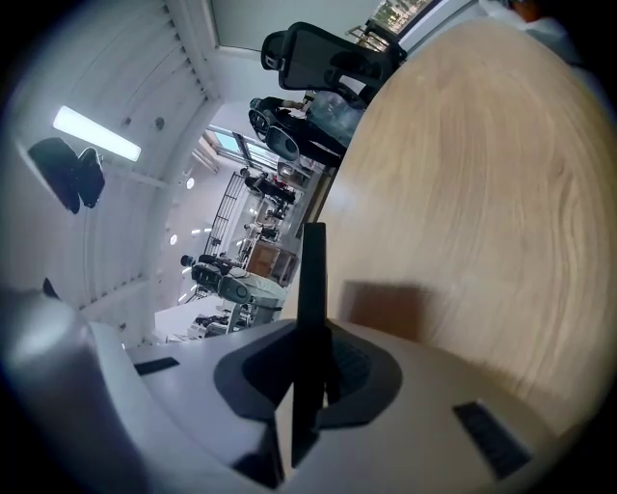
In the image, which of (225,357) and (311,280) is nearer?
(225,357)

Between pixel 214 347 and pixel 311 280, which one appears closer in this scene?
pixel 214 347

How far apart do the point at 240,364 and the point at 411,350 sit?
7.9cm

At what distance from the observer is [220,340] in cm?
6.4

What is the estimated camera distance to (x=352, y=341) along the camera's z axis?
70mm

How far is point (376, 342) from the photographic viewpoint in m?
0.066

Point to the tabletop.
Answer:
[482,194]

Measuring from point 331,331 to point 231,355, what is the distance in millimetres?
57

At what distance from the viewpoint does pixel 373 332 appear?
7.8 centimetres

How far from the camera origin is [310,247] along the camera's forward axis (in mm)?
106

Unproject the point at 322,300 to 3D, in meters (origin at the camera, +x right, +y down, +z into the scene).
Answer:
(0.007, 0.033, 0.095)

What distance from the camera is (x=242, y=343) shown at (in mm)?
63

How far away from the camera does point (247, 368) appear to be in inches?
2.03

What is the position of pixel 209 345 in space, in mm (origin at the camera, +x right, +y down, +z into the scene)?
(-51, 47, 57)

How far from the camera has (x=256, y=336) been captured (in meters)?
0.072
